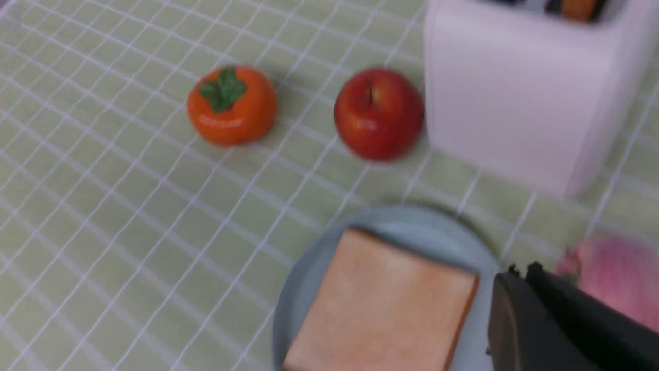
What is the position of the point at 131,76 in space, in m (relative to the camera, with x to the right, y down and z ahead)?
(-0.281, -0.160, 0.635)

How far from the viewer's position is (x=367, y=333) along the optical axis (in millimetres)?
345

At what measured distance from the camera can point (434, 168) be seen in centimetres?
43.4

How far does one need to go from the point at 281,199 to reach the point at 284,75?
0.162 meters

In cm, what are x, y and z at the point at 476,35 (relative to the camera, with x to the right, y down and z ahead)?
(8.5, -9.8, 28.9)

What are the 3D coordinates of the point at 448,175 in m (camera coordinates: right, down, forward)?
(0.099, -0.017, 0.426)

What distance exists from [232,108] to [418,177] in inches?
7.72

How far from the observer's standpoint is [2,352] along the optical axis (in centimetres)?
48.3

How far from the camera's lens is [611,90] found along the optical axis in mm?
273

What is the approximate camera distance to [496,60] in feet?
0.964

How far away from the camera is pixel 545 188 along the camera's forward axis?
383mm

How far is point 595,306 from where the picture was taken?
0.292ft

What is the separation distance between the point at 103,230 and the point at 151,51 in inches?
10.48

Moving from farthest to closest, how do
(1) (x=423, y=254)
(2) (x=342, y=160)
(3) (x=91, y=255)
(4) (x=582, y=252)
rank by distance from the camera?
1. (3) (x=91, y=255)
2. (2) (x=342, y=160)
3. (1) (x=423, y=254)
4. (4) (x=582, y=252)

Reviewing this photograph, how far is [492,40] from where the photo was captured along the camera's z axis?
284 millimetres

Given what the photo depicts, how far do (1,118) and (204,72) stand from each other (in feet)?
1.109

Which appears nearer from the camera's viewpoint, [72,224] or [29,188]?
[72,224]

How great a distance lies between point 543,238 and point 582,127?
0.110m

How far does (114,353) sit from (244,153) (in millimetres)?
234

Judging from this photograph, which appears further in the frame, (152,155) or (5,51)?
(5,51)

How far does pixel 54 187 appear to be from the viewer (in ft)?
1.900

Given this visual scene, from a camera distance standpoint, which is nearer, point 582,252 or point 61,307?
point 582,252

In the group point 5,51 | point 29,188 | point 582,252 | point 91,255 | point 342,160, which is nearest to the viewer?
point 582,252
